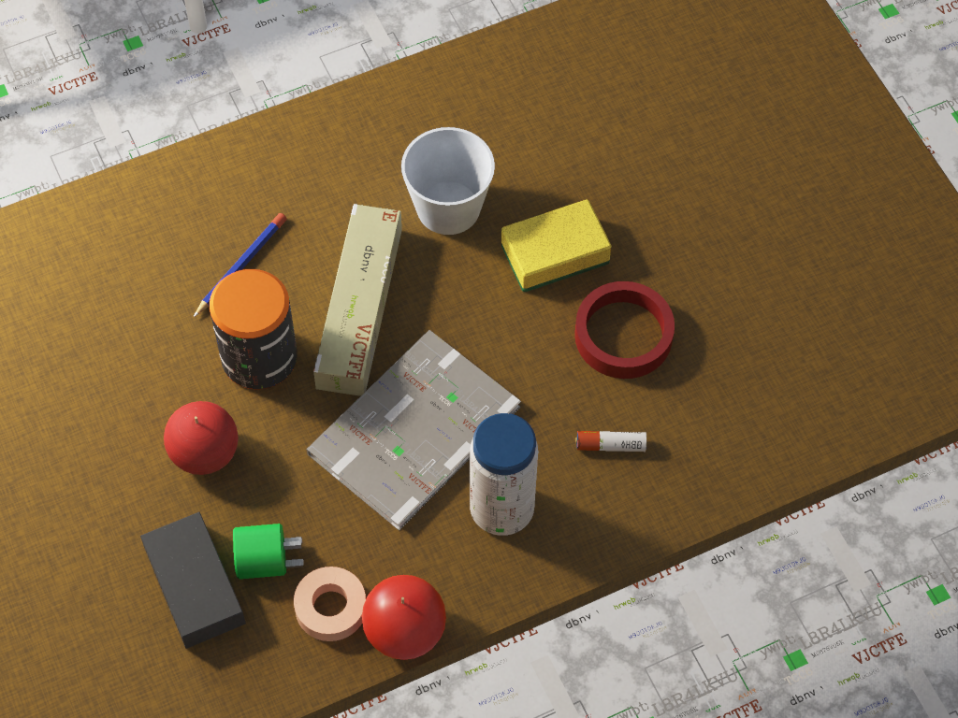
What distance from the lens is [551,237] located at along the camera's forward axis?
2.04m

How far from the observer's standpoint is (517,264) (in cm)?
202.8

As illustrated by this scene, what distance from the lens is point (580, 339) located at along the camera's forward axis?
199.7 centimetres

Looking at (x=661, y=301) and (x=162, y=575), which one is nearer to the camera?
(x=162, y=575)

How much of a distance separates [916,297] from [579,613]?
3.001ft

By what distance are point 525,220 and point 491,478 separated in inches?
13.40

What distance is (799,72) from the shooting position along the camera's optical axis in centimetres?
217.8

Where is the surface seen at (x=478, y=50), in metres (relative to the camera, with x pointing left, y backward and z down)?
(0.001, -2.190, -0.327)

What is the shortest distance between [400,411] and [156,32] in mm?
1487

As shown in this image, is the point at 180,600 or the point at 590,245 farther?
the point at 590,245

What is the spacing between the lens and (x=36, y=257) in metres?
2.07

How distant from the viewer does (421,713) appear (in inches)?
108.02

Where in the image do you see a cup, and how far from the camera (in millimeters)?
(447, 178), 2102 millimeters

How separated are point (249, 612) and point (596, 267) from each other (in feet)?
1.61

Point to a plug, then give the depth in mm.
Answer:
(263, 551), 1875 mm

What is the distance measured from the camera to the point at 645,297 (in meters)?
2.02

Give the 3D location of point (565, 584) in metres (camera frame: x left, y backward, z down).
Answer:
(-0.080, -1.902, 0.208)

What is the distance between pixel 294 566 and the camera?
1.90 metres
